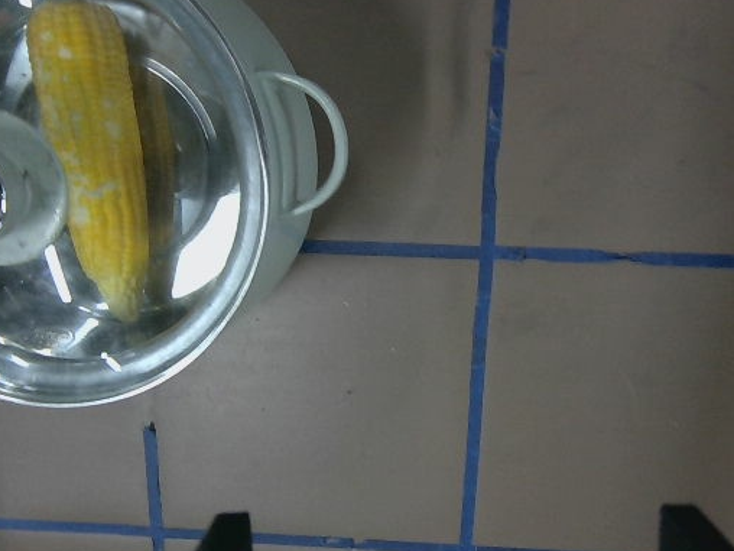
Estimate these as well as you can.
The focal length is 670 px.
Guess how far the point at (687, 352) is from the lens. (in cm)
From the viewpoint of this photo, the point at (687, 352) is 45.7 centimetres away.
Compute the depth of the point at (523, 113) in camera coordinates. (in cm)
The range from the camera to the point at (523, 113) is 43.1 centimetres.
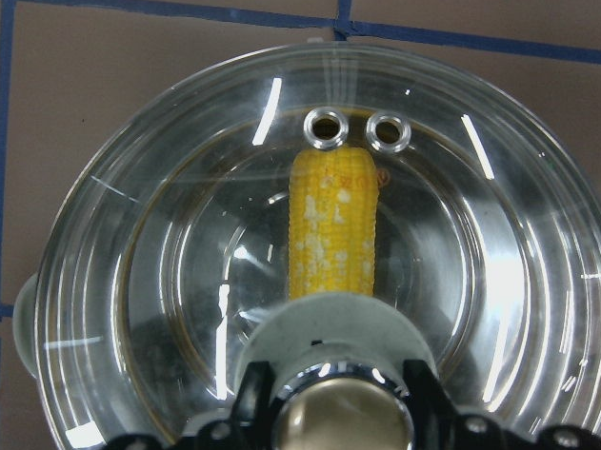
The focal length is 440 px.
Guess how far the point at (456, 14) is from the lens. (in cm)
From the viewpoint of this photo, the point at (456, 14) is 31.6 centimetres away.
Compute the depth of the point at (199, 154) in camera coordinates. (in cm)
The range from the camera to the point at (199, 154) is 21.3 centimetres.
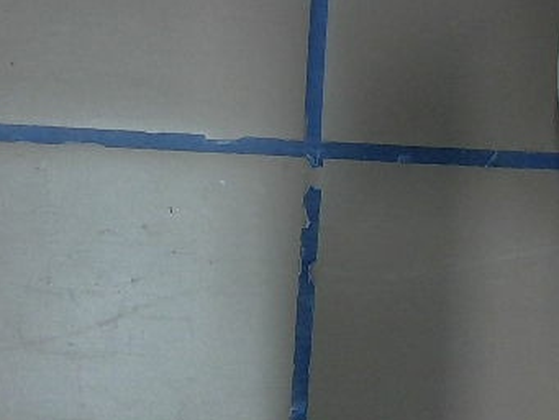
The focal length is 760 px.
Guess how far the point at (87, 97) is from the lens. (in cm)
From the viewpoint of this photo, the point at (87, 97) is 42.9 centimetres away.
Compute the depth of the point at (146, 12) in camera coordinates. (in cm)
The range from the camera to the point at (146, 12) is 42.2 centimetres.
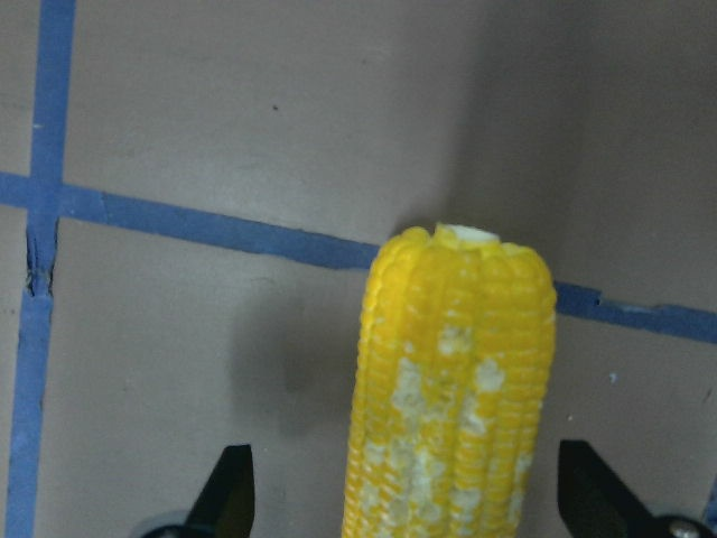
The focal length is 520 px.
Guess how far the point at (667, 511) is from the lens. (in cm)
From the viewpoint of this photo, the point at (667, 511) is 17.8 centimetres away.
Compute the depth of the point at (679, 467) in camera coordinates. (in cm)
The range from the camera to the point at (679, 467) is 17.6 centimetres.
